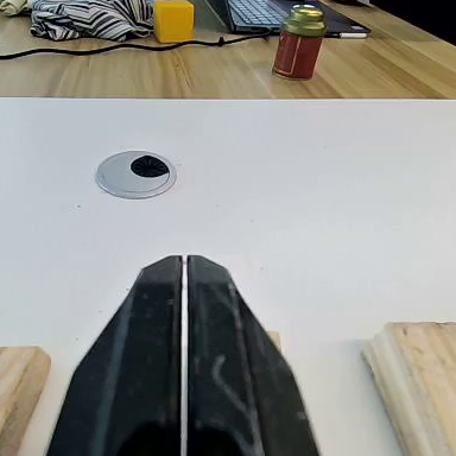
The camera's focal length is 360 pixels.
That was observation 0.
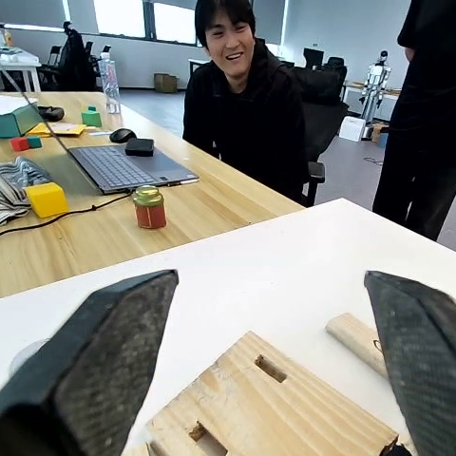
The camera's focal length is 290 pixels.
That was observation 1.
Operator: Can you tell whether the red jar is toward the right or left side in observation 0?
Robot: right
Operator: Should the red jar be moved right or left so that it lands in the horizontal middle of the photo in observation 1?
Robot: right
